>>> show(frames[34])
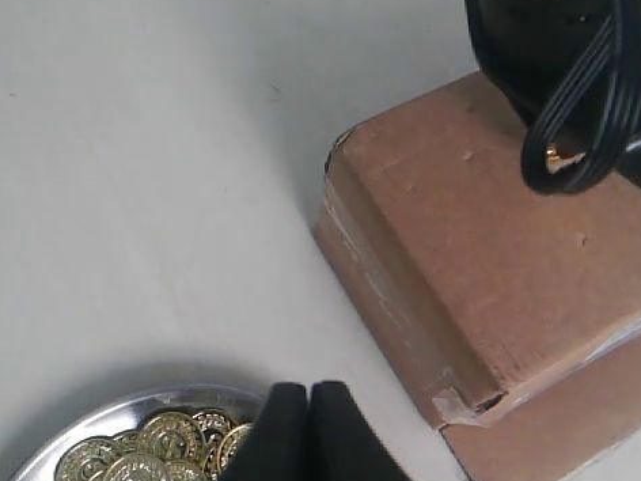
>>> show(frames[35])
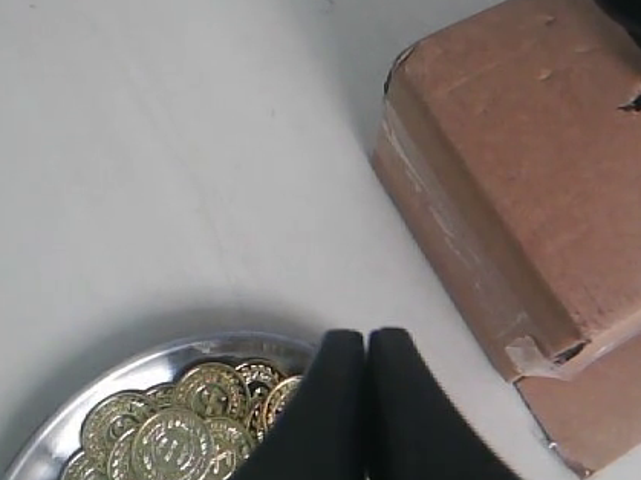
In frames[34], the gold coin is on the left.
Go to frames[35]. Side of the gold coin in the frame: left.
